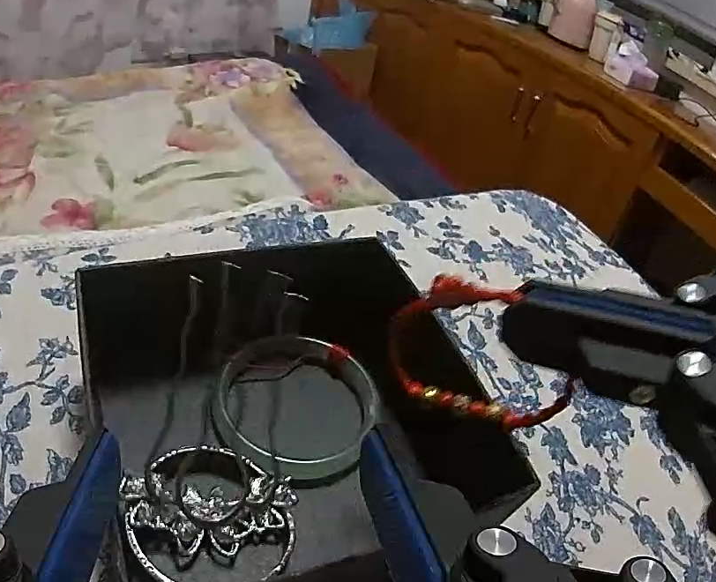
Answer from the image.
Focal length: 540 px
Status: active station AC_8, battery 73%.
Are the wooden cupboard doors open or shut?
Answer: They are shut.
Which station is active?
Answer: Station AC_8.
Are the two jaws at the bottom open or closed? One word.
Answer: Open
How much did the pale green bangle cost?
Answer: The photo can't show what the bangle cost.
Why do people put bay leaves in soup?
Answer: They add a gentle herbal flavour as the soup simmers.
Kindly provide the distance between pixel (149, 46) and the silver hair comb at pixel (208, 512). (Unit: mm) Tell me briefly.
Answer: About 2035 mm apart.
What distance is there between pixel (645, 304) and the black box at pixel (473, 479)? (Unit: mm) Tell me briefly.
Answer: roughly 97 mm
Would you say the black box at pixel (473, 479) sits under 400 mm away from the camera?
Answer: yes
